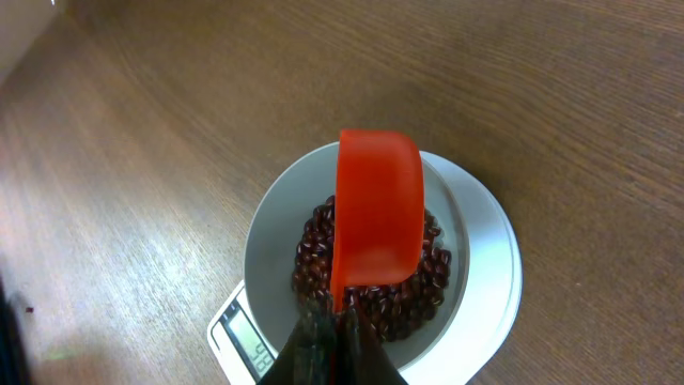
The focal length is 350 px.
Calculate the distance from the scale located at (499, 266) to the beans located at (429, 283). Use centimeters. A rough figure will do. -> Estimated: 4 cm.
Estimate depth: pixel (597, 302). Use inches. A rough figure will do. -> Approximately 8 in.
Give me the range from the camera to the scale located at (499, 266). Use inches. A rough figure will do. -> It's roughly 7 in from the lens.
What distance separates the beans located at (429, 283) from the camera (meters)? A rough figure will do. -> The depth is 0.19 m.
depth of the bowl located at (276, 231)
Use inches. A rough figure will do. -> About 8 in from the camera.
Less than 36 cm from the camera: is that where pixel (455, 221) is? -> Yes.
